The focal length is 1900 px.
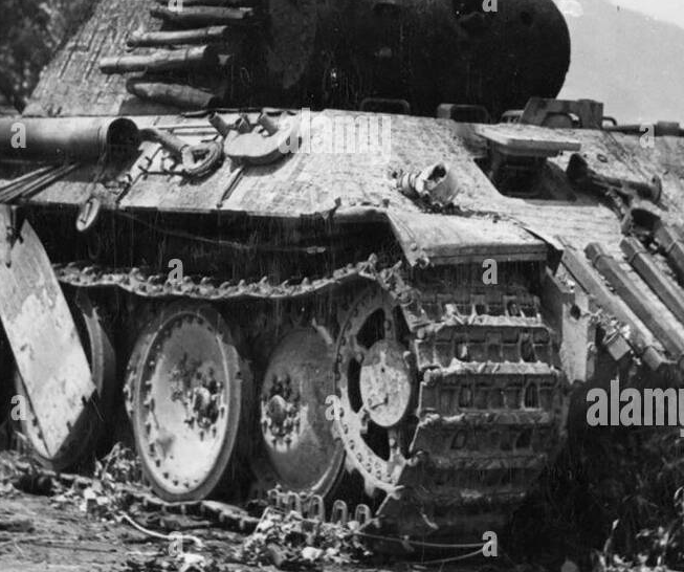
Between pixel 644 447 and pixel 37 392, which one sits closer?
pixel 644 447

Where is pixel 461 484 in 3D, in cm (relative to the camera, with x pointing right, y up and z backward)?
(55, -91, -877)

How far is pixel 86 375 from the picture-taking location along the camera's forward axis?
1086cm

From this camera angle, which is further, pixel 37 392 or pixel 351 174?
pixel 37 392

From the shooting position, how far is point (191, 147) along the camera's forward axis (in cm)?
1031

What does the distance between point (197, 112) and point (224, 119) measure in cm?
73

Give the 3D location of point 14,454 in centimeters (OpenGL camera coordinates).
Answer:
(-205, -105, -1193)

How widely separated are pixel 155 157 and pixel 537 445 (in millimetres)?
3005

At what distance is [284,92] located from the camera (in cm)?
1124

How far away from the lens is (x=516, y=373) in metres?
8.69

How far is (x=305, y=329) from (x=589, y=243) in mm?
1530

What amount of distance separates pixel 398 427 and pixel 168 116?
3.00 meters

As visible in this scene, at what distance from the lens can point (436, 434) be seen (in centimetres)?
850

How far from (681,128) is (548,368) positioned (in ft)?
11.0

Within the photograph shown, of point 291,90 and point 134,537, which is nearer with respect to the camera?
point 134,537

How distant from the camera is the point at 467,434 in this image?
28.3 feet

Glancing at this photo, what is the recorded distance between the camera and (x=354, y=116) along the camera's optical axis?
980cm

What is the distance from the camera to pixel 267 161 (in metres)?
9.78

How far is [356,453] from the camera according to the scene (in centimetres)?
913

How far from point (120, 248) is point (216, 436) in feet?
4.91

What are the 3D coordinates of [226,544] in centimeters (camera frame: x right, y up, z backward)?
(-57, -126, -941)
